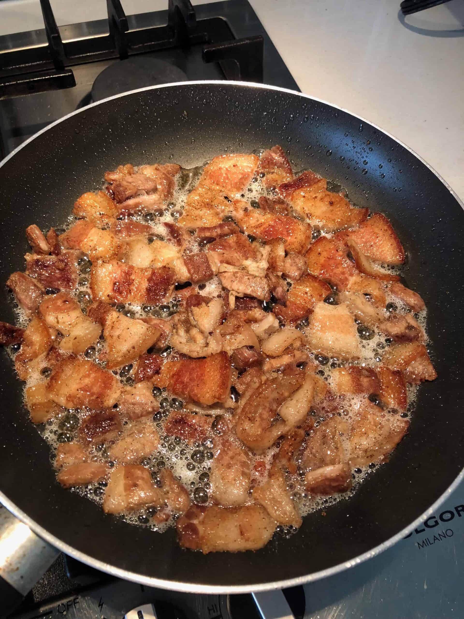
Guess how far the fatty pork piece located at (225, 528) is from the lens. Answer in millimetres. Answer in JSON. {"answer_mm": 301}
Quick question, how long is the burner cap located at (134, 75), in millimetres? Answer in JSON. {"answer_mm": 72}
How long is the fatty pork piece located at (225, 528) please, in millimetres? Answer in JSON. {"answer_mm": 53}
